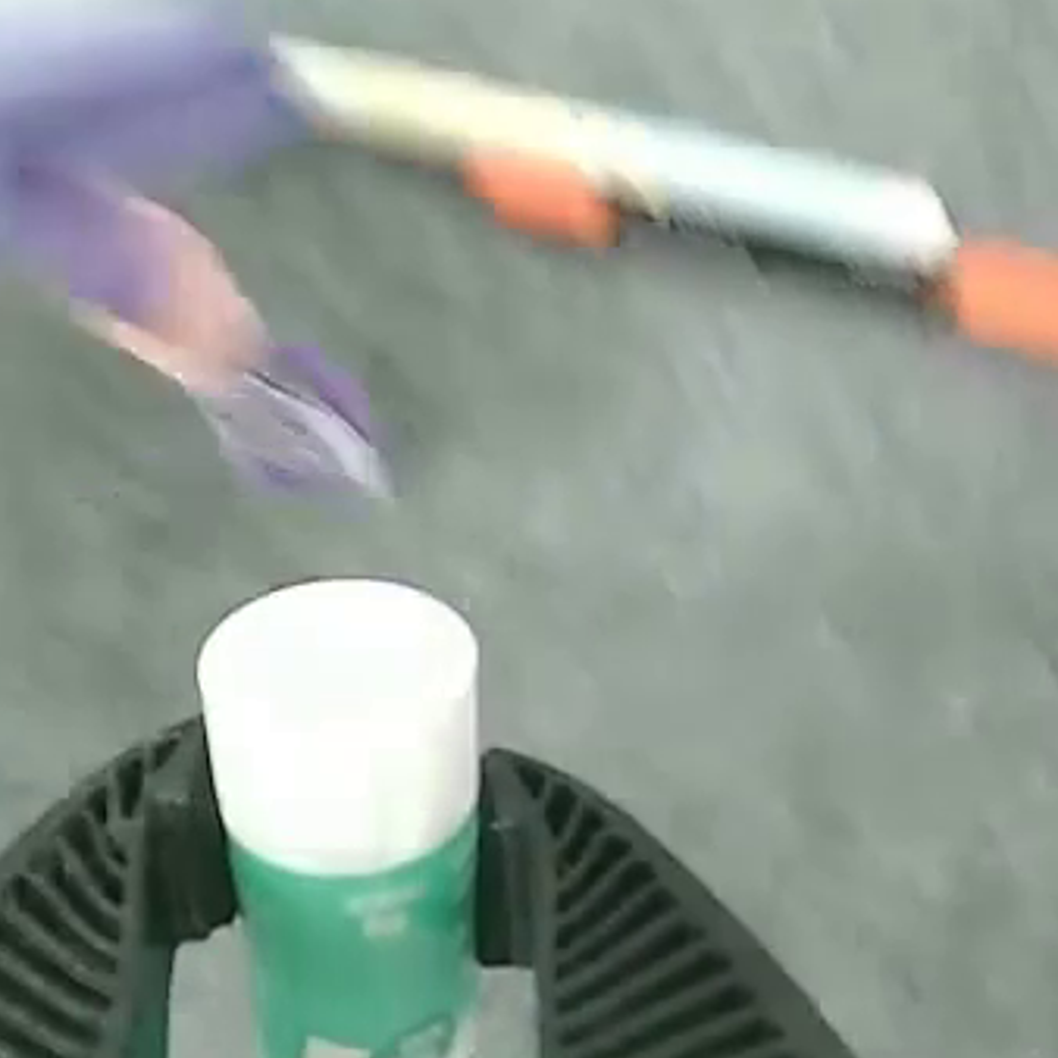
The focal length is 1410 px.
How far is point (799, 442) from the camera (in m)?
0.296
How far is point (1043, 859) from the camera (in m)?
0.292
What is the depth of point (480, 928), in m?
0.127
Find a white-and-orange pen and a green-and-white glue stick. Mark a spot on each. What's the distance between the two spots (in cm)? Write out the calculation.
White-and-orange pen: at (671, 189), depth: about 29.5 cm
Green-and-white glue stick: at (349, 956), depth: about 11.9 cm
Difference across the image: about 12.2 cm
Depth difference = 29.5 - 11.9 = 17.6 cm
Straight-line distance = sqrt(difference across the image^2 + depth difference^2) = sqrt(12.2^2 + 17.6^2) = 21.4 cm
